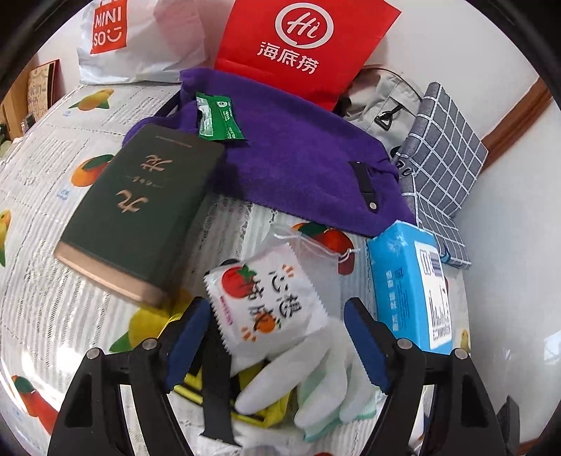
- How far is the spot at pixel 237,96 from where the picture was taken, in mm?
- About 268 millimetres
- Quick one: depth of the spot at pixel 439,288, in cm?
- About 18.7 centimetres
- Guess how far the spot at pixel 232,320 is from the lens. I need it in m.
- About 0.115 metres
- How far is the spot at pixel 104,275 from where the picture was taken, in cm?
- About 8.0 centimetres
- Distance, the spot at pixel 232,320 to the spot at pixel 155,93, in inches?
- About 13.0 inches
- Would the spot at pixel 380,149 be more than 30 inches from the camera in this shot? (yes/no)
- No
